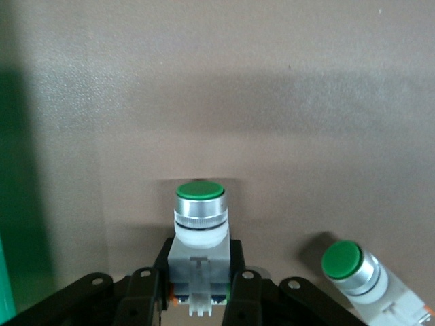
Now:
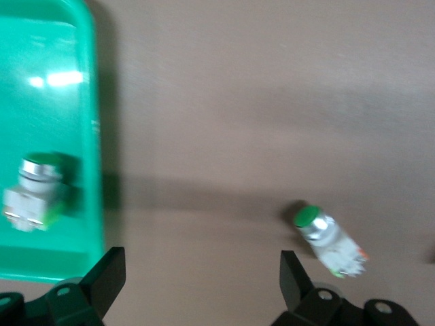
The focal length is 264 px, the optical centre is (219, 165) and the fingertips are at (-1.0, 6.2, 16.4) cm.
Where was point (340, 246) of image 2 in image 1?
[399, 304]
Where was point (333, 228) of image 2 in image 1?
[381, 274]
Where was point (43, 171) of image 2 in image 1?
out of view
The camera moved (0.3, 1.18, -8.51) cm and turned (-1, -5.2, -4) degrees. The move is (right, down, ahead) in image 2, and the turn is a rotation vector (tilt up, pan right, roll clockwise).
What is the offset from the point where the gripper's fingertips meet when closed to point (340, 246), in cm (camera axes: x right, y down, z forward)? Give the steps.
Match in image 1: (399, 304)
Lens distortion: small
Corrected for the turn = (399, 304) rotated by (1, 5.2, 4) degrees = (424, 321)
Shift in x = 424 − 340 = 84 px
Pixels from centre = 424 − 219 = 205 px
Depth = (focal length × move right − pixels from centre × move ahead) ÷ shift = (264 × 0.3 − 205 × (-8.51)) ÷ 84 = (79.2 − (-1744.55)) ÷ 84 = 1823.75 ÷ 84 = 21.7 cm
Right of the camera = (x − centre x) × depth ÷ focal length = (340 − 219) × 21.7 ÷ 264 = 9.9 cm
Down from the camera = (y − centre y) × depth ÷ focal length = (246 − 165) × 21.7 ÷ 264 = 6.7 cm
From the fingertips = (right, down, depth) − fingertips = (9.9, 6.7, 21.7) − (-1.0, 6.2, 16.4) = (10.9, 0.5, 5.3) cm
Between the fingers? no
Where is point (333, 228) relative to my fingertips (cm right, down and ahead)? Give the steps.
Match in image 1: (381, 274)
Lens distortion: small
Corrected for the turn = (381, 274) rotated by (1, 5.2, 4) degrees = (406, 288)
Shift in x = 406 − 333 = 73 px
Pixels from centre = 406 − 219 = 187 px
Depth = (focal length × move right − pixels from centre × move ahead) ÷ shift = (264 × 0.3 − 187 × (-8.51)) ÷ 73 = (79.2 − (-1591.37)) ÷ 73 = 1670.57 ÷ 73 = 22.9 cm
Right of the camera = (x − centre x) × depth ÷ focal length = (333 − 219) × 22.9 ÷ 264 = 9.9 cm
Down from the camera = (y − centre y) × depth ÷ focal length = (228 − 165) × 22.9 ÷ 264 = 5.5 cm
From the fingertips = (right, down, depth) − fingertips = (9.9, 5.5, 22.9) − (-1.0, 6.2, 16.4) = (10.9, -0.7, 6.5) cm
Between the fingers? no
